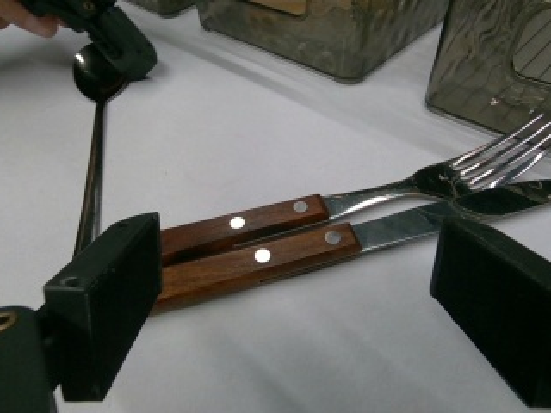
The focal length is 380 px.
Q1. which one closer to camera, the surface at column 167, row 126 or the surface at column 99, row 319? Reply in plain English.
A1. The nearer one is the surface at column 99, row 319.

Q2. How far away does the surface at column 297, row 376 sit from the point where this was shot? Reply in plain English.
A2. Roughly 12.0 cm.

Q3. What's the 3D distance the surface at column 532, row 388 to the surface at column 167, row 126? Reply in plain English.
A3. 19.7 cm or so.

Q4. depth from camera for the surface at column 496, row 152
Reply in plain English.
A4. About 17.9 cm from the camera.

